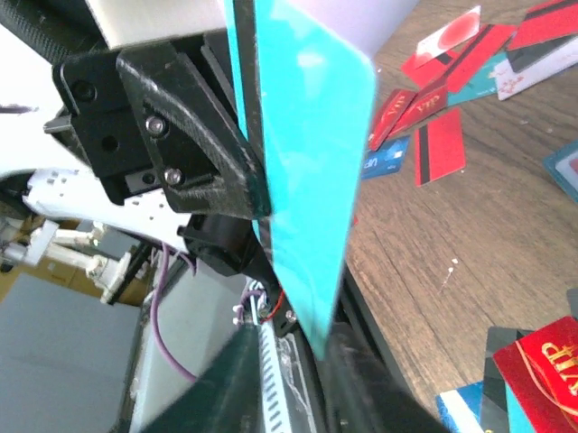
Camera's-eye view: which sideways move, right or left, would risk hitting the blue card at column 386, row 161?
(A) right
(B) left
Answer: A
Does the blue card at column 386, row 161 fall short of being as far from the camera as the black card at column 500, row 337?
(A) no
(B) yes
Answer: A
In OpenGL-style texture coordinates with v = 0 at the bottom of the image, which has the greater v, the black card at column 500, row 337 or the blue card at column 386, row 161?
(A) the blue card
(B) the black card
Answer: A
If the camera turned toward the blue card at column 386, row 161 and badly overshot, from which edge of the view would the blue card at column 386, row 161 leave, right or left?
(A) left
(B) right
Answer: A
